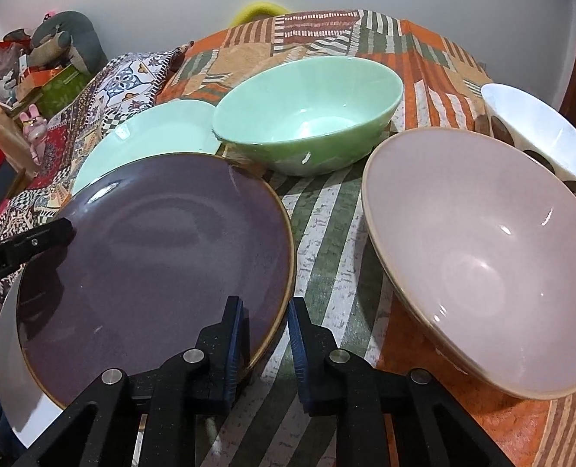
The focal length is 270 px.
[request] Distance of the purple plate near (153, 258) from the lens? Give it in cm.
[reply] 15.1 cm
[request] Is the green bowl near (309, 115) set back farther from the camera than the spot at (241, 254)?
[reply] yes
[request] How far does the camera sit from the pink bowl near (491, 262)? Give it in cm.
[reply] 12.4 cm
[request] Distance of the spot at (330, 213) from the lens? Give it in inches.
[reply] 6.0 in
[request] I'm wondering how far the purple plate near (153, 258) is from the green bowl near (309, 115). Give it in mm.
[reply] 174 mm
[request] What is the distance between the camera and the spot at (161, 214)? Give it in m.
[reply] 0.167 m
